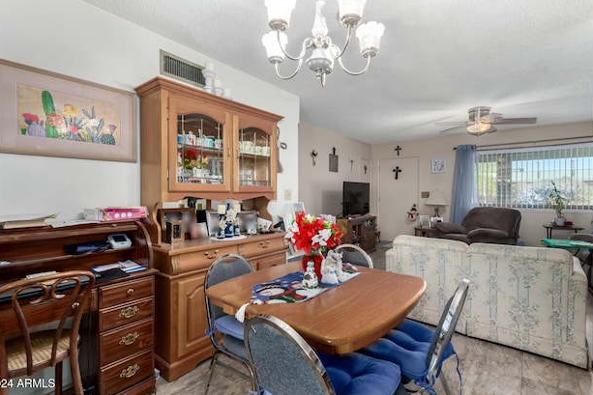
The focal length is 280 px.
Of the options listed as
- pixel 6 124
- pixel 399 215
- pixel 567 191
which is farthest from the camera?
pixel 399 215

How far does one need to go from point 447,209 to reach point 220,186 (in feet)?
18.2

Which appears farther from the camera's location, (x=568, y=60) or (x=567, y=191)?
(x=567, y=191)

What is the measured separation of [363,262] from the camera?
7.30ft

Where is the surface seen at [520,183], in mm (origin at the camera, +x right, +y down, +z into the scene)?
(4450, -290, 5656)

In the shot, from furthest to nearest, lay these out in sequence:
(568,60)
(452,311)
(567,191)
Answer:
(567,191)
(568,60)
(452,311)

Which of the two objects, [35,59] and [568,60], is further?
[568,60]

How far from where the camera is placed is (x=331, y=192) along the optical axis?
5.77 m

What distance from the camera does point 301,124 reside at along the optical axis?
5.06 m

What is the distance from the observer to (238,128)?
8.26 ft

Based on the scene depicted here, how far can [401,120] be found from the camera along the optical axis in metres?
4.88

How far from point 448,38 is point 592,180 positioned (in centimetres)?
493

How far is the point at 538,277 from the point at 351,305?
1763 millimetres

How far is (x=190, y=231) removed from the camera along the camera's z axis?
2.37 m

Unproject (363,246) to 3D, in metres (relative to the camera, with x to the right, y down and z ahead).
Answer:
(1.28, 0.95, 5.48)

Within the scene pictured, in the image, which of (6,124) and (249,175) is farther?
(249,175)

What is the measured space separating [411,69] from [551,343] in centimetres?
262

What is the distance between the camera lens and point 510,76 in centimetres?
307

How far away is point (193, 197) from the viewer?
2303 millimetres

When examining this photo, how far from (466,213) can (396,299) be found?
5.33 meters

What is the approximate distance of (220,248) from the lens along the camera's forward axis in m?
2.24

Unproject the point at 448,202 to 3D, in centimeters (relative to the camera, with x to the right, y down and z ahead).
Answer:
(330, 10, 620)

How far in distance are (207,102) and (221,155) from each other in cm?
43
